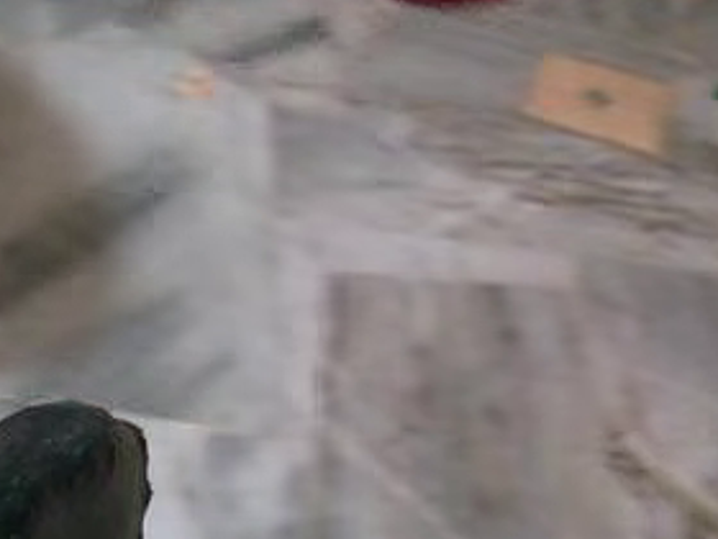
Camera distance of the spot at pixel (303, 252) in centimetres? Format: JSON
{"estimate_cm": 123.8}
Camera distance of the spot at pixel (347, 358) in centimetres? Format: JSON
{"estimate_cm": 111.9}
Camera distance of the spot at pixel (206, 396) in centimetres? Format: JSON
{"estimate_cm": 105.4}
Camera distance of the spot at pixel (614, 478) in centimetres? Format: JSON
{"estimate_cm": 104.2}
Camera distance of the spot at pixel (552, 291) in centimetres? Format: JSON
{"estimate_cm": 124.7}
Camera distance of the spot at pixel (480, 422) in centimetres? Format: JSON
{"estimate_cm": 107.5}
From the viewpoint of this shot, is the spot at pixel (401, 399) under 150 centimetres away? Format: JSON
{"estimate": true}
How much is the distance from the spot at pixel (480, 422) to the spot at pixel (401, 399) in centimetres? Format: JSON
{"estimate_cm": 8.7}
